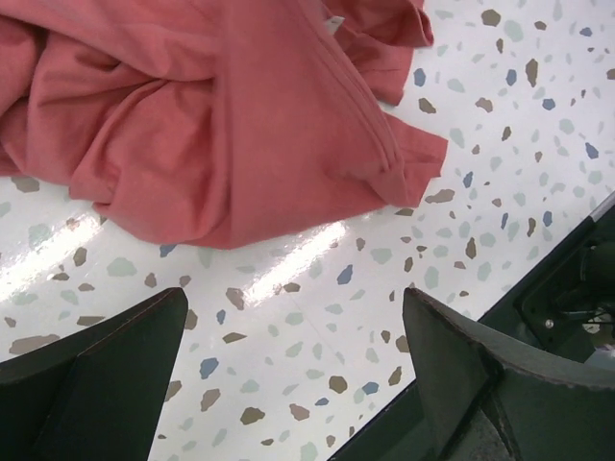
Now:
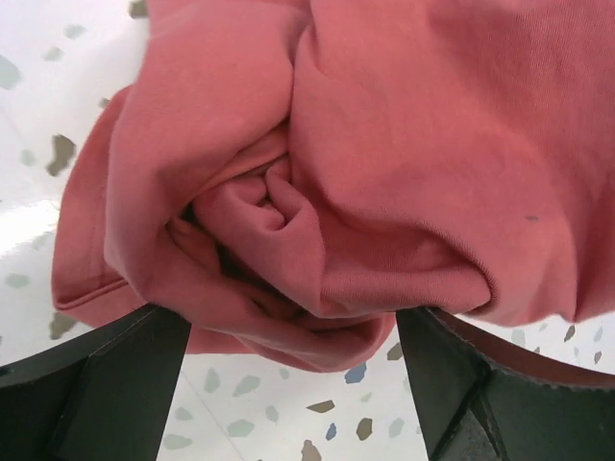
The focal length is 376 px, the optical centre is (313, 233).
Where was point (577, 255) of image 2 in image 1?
out of view
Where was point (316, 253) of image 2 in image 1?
out of view
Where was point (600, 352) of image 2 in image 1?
[539, 152]
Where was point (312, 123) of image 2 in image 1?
out of view
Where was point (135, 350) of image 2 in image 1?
on the gripper
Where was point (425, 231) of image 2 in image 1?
out of view
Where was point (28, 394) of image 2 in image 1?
on the gripper
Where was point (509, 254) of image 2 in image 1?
out of view
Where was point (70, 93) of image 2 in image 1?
out of view
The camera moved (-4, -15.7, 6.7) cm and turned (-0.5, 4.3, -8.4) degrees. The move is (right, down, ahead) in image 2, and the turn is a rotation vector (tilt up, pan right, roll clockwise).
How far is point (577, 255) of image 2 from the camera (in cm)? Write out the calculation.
In image 1: out of view, so can't triangulate
Depth ≈ 13.1 cm
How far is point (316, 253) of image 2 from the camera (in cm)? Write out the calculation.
In image 1: out of view, so can't triangulate
Depth ≈ 11.7 cm
